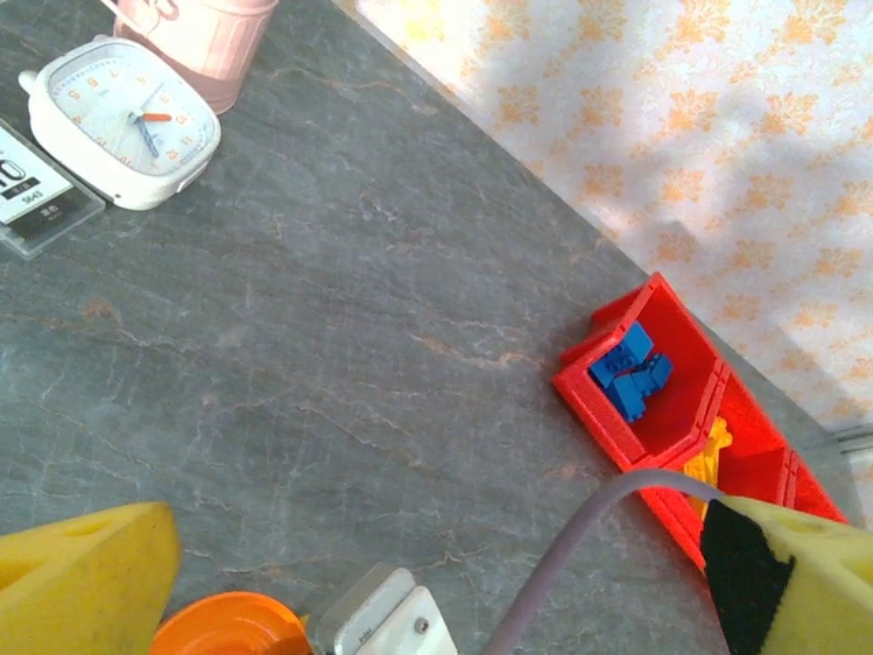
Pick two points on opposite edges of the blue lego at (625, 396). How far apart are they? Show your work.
Actual size ≈ 4.5 cm
Endpoints: (613, 379), (641, 416)
Size in pixels = √((641 − 613)² + (416 − 379)²) = 46 px
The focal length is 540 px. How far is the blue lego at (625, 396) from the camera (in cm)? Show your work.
Distance from the camera = focal length × actual size / size in pixels = 540 × 4.5 / 46 = 52.8 cm
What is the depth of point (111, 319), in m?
0.311
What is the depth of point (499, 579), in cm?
38.9
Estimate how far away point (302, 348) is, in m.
0.376
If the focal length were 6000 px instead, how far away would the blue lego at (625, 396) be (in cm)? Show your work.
Distance from the camera = focal length × actual size / size in pixels = 6000 × 4.5 / 46 = 587.0 cm
